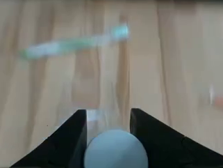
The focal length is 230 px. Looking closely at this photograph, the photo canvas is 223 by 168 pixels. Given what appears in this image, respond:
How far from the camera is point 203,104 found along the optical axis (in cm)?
33.9

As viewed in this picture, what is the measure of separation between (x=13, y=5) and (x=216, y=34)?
37.3cm

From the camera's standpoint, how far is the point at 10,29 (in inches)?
15.01

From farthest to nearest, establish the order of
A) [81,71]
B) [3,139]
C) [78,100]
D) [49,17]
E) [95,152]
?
1. [49,17]
2. [81,71]
3. [78,100]
4. [3,139]
5. [95,152]

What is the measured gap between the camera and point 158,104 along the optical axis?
1.095ft

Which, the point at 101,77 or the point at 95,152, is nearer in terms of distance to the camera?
the point at 95,152

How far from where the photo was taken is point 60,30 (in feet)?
1.27

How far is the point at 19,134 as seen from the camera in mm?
292

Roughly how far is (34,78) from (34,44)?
0.220 ft

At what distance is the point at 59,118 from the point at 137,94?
119mm

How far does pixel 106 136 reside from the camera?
8.1cm

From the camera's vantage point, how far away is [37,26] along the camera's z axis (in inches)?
15.31

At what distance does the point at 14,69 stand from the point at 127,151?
12.18 inches

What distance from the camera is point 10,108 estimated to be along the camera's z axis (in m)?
0.31

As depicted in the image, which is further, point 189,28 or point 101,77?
point 189,28

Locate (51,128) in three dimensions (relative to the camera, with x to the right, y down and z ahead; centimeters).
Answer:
(-8.2, 6.0, 30.1)

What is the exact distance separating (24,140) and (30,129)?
0.051ft

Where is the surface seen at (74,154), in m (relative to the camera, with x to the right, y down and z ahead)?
(-0.011, 0.021, 0.066)

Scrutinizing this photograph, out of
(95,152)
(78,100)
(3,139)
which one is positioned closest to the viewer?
(95,152)

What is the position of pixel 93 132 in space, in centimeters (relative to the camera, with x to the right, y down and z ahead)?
(-2.5, 6.5, 30.3)

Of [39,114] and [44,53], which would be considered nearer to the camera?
[39,114]

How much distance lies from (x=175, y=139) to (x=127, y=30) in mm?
337

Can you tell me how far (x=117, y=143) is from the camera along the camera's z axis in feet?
0.26
